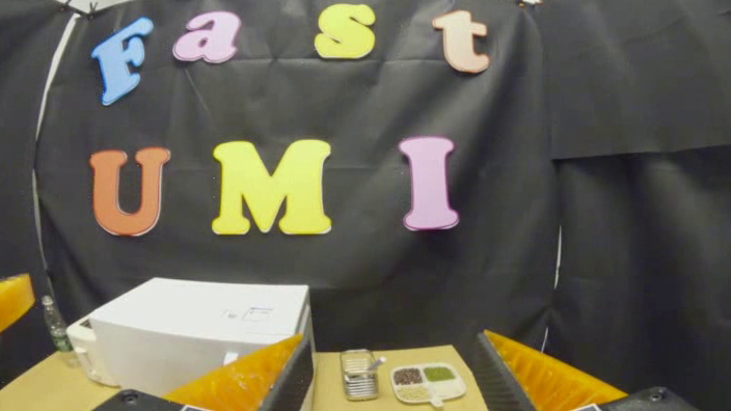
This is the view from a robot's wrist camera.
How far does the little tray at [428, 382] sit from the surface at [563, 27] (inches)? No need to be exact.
51 inches
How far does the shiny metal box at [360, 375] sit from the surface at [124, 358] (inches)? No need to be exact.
20 inches
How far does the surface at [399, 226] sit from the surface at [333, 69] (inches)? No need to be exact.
23 inches
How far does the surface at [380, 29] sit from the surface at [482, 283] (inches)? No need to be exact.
39 inches
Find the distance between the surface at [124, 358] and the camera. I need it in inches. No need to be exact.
17 inches
